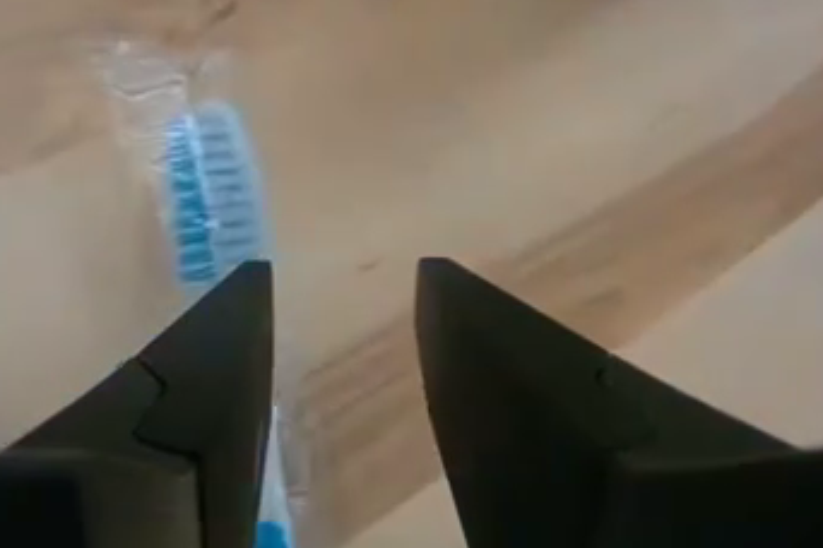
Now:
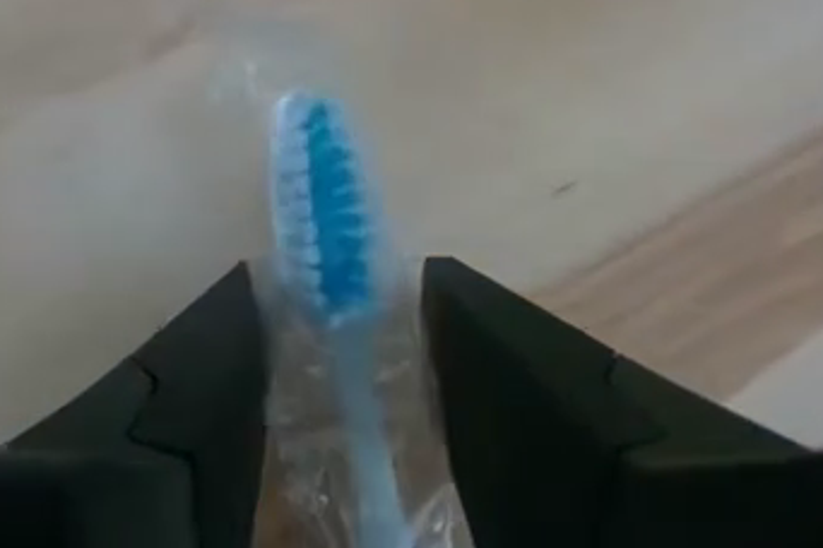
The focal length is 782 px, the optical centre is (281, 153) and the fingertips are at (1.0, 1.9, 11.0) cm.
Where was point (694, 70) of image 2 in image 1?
[490, 166]
